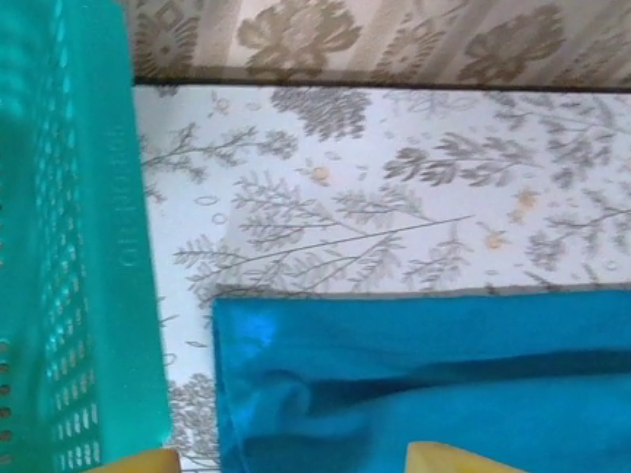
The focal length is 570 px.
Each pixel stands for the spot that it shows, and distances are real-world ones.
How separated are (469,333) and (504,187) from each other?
0.10 metres

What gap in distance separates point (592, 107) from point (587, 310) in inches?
6.01

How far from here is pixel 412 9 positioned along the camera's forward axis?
31.2cm

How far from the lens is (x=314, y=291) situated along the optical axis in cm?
28.4

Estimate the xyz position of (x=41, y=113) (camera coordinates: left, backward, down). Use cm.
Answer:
(11.1, -22.7, -5.0)

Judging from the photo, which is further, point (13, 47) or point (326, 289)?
point (326, 289)

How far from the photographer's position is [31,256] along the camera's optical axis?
0.780 feet

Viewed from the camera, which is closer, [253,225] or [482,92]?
[253,225]

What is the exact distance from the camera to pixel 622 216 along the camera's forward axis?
372 mm

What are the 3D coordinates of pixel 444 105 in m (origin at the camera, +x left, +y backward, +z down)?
(-0.079, -0.358, -0.080)

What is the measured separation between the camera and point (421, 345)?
0.29 m

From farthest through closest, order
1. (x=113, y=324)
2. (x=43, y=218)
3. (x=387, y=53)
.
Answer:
(x=387, y=53)
(x=43, y=218)
(x=113, y=324)

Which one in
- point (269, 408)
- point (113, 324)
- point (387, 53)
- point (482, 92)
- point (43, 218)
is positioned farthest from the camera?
point (482, 92)

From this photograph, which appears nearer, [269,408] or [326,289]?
[269,408]

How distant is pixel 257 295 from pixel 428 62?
18.7cm

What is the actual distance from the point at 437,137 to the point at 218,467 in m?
0.22

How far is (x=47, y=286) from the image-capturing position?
215 millimetres

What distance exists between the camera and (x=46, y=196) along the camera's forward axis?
0.718 feet

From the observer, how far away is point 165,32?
0.29 meters

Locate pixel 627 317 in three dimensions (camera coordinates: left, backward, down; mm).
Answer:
(-180, -335, 47)

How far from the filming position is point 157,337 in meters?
0.15

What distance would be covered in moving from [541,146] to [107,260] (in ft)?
0.99

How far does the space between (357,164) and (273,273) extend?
83mm
